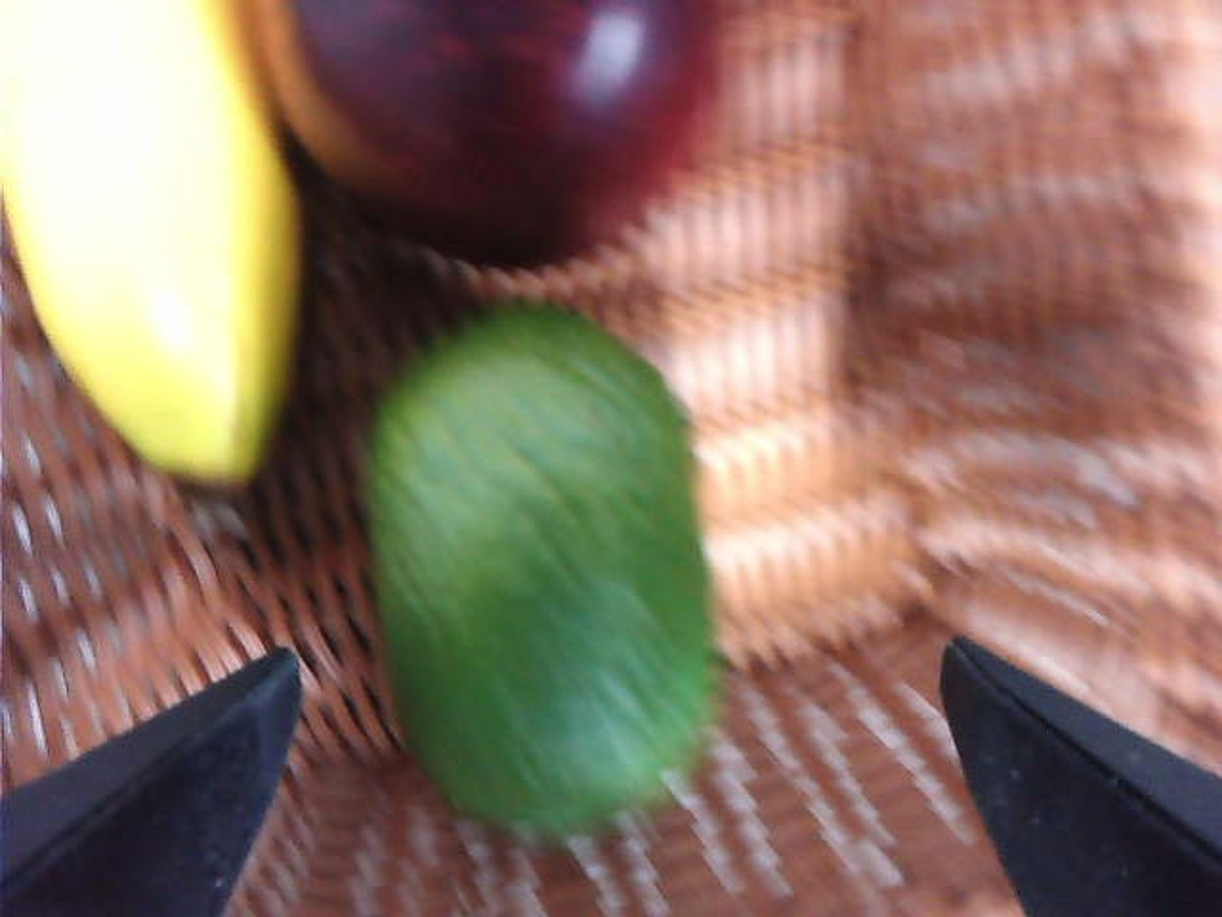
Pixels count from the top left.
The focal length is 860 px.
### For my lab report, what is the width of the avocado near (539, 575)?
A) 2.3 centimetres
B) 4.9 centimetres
B) 4.9 centimetres

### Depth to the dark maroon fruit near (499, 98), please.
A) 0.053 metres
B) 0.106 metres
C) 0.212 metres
B) 0.106 metres

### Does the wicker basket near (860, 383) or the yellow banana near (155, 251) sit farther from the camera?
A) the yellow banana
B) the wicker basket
B) the wicker basket

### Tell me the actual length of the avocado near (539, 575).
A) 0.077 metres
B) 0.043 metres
A) 0.077 metres

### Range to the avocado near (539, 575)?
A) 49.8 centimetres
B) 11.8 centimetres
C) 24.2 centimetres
B) 11.8 centimetres

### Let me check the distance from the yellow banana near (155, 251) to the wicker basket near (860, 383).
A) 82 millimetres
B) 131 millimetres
B) 131 millimetres

